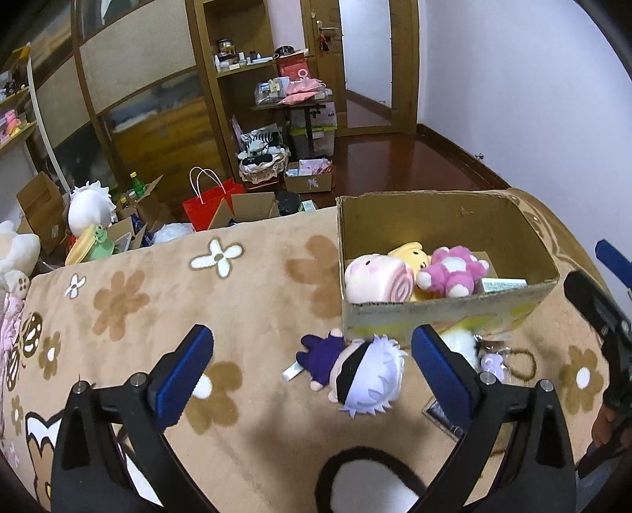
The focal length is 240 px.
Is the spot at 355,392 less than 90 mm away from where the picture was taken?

No

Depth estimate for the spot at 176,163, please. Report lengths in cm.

116.9

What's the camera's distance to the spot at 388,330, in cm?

21.0

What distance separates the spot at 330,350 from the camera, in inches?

9.1

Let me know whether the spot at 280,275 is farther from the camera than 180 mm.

Yes

